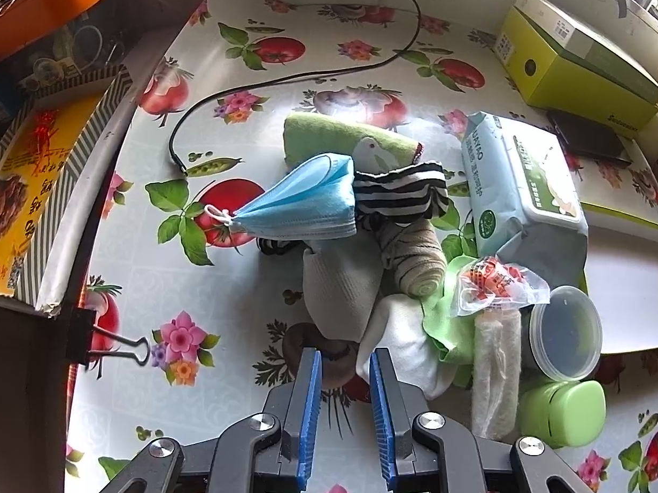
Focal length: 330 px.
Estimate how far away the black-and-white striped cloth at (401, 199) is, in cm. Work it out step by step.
Actual span ~ 3.5 cm
Edge pixels: (397, 169), (405, 226)
Apparent span = sqrt((405 - 397)**2 + (226 - 169)**2) = 58 px
Distance = focal length * actual span / apparent span = 330 * 3.5 / 58 = 19.9 cm
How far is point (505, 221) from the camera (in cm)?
22.7
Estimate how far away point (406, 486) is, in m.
0.066
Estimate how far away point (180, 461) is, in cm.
6.5
